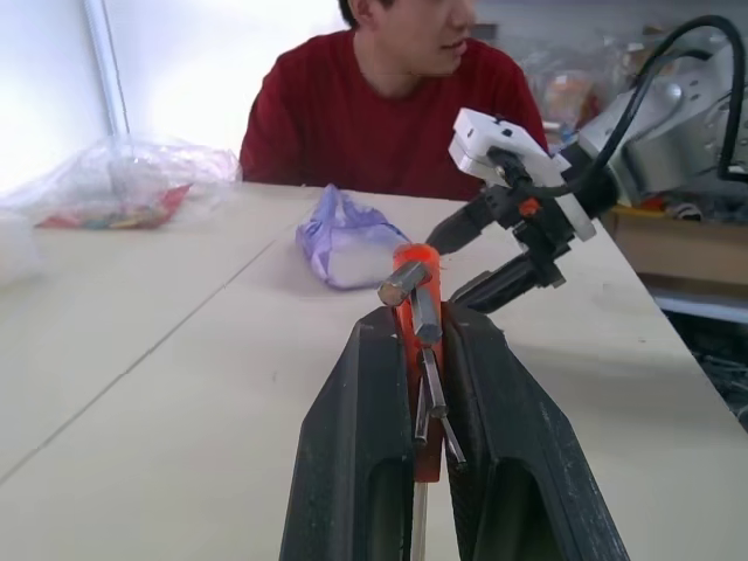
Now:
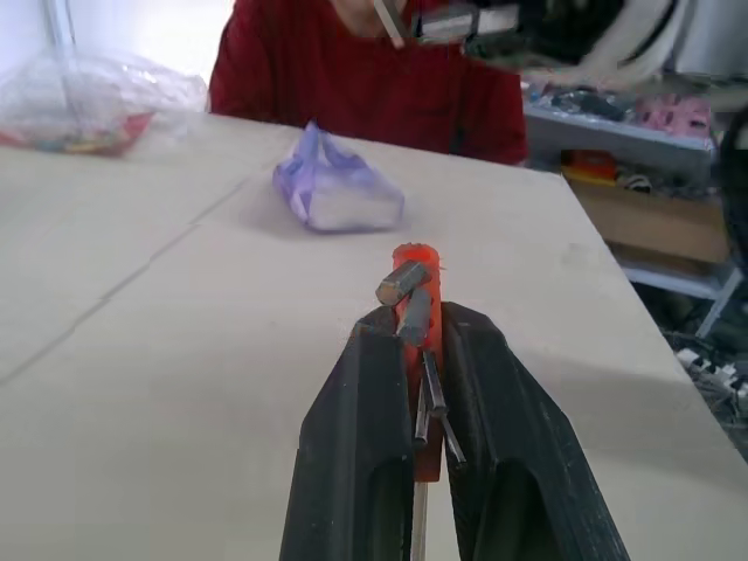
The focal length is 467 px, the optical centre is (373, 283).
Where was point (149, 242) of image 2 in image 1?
[176, 309]
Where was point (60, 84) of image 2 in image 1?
[105, 169]
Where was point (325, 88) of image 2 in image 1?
[351, 148]
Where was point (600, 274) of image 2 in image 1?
[634, 313]
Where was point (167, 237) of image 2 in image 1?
[194, 303]
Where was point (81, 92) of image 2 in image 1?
[124, 174]
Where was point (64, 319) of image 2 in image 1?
[92, 388]
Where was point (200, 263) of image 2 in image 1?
[222, 327]
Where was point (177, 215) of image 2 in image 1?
[204, 281]
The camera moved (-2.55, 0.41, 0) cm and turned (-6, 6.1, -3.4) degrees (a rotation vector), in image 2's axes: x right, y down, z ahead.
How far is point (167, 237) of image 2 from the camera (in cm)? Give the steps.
In image 1: (194, 303)
Lens distortion: small
Without the rotation = (194, 303) rotated by (6, -6.1, 3.4) degrees = (134, 241)
Parallax in x = 134 − 167 = -33 px
Pixels from centre = 134 − 373 = -239 px
Depth = (focal length × move right − pixels from centre × move ahead) / parallax = (467 × (-2.55) − (-239) × 0) / (-33) = (-1190.85 − 0) / (-33) = -1190.85 / (-33) = 36.1 cm
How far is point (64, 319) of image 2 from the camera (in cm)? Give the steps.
In image 1: (92, 388)
Lens distortion: small
Without the rotation = (92, 388) rotated by (6, -6.1, 3.4) degrees = (20, 324)
Parallax in x = 20 − 64 = -44 px
Pixels from centre = 20 − 373 = -353 px
Depth = (focal length × move right − pixels from centre × move ahead) / parallax = (467 × (-2.55) − (-353) × 0) / (-44) = (-1190.85 − 0) / (-44) = -1190.85 / (-44) = 27.1 cm
